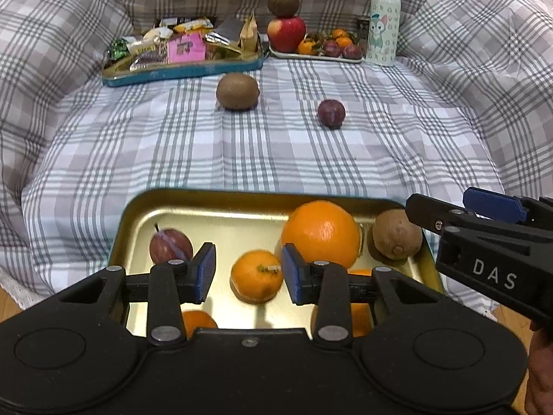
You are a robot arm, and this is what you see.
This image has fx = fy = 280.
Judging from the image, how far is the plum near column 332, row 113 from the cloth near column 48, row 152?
0.406m
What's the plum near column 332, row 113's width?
0.038m
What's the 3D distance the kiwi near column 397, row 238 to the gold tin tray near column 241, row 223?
0.159m
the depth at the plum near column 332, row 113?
0.348m
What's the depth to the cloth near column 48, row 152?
0.340m
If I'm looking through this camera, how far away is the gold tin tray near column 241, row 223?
0.287m
